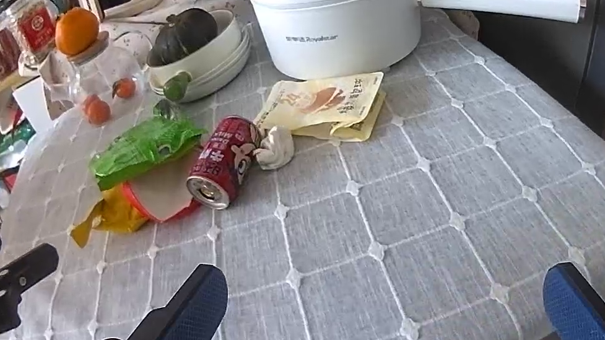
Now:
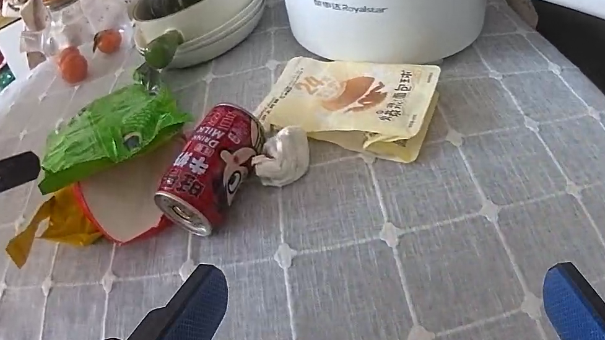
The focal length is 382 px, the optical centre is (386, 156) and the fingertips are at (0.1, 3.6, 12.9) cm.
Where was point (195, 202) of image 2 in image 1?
[217, 180]
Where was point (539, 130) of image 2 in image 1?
[463, 106]
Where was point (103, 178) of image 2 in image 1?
[143, 178]
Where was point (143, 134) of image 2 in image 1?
[172, 145]
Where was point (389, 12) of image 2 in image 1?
[340, 38]
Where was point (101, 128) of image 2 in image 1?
[140, 144]
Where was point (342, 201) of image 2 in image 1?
[319, 172]
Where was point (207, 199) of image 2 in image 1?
[225, 177]
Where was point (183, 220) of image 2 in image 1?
[207, 199]
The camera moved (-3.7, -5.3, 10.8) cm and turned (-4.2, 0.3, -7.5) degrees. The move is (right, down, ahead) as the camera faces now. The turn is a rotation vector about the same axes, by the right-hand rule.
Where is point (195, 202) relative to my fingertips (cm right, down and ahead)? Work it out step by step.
In image 1: (217, 180)
Lens distortion: too large to triangulate
Depth: about 21.7 cm
Right of the camera: about -12.0 cm
Down from the camera: about 2.9 cm
From the fingertips = (right, down, depth) - fingertips = (-12.0, 2.9, 21.7) - (0.1, 3.6, 12.9) = (-12.1, -0.7, 8.8) cm
Would closing now pinch that exact spot? no
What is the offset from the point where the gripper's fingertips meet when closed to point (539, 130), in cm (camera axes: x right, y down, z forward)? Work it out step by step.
In image 1: (463, 106)
Lens distortion: too large to triangulate
Depth: about 30.0 cm
Right of the camera: about 12.7 cm
Down from the camera: about -2.2 cm
From the fingertips = (right, down, depth) - fingertips = (12.7, -2.2, 30.0) - (0.1, 3.6, 12.9) = (12.6, -5.8, 17.1) cm
Would closing now pinch that exact spot? no
